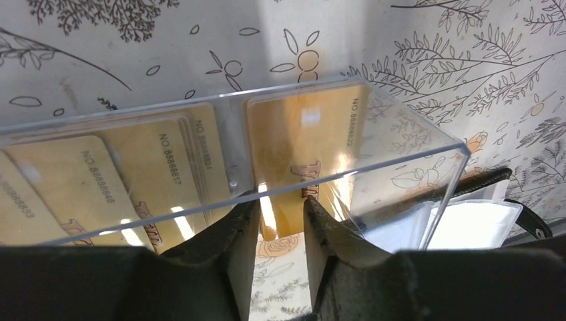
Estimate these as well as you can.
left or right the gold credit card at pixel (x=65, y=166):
left
